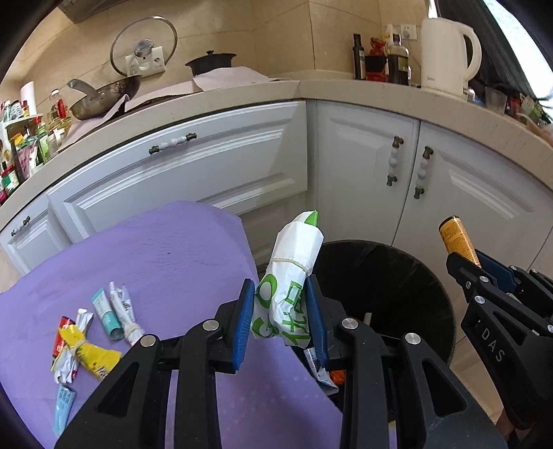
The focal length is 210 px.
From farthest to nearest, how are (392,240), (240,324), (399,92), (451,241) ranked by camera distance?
(392,240) → (399,92) → (451,241) → (240,324)

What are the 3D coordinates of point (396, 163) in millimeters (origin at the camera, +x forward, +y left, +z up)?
(385, -248, 145)

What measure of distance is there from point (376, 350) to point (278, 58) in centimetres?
105.6

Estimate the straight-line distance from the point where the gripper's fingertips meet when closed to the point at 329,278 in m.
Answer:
0.24

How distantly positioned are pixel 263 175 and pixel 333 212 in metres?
0.27

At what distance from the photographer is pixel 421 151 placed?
34.0 cm

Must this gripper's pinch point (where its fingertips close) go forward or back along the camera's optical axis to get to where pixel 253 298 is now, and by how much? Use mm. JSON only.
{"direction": "back", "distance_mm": 21}

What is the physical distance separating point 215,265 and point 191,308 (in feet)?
0.18

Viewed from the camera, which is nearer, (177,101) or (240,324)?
(240,324)

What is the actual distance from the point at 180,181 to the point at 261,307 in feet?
1.57

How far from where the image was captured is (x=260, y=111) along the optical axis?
0.49 m

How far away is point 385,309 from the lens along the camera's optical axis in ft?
1.10

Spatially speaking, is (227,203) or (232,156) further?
(227,203)

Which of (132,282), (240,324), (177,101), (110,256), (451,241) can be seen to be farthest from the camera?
(177,101)

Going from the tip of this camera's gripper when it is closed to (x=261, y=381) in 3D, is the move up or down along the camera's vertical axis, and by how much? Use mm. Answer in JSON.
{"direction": "down", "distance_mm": 67}

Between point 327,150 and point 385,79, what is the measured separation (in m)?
0.45

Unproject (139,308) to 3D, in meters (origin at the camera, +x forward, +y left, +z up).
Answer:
(0.166, 0.138, -0.076)

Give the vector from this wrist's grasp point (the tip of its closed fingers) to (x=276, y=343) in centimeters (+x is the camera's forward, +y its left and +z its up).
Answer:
(1.0, 0.2, -4.7)

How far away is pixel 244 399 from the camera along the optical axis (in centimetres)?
10.7

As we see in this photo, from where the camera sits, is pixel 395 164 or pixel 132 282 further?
pixel 395 164

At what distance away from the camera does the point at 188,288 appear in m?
0.18

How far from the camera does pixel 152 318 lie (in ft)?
0.52

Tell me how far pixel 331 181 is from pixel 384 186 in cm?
20.6

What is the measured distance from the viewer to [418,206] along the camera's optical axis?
40.2 cm

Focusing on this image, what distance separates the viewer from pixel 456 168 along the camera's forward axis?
282 mm

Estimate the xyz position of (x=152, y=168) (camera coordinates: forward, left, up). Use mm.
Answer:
(429, 307, 155)

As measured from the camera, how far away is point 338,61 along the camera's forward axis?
60.0 centimetres
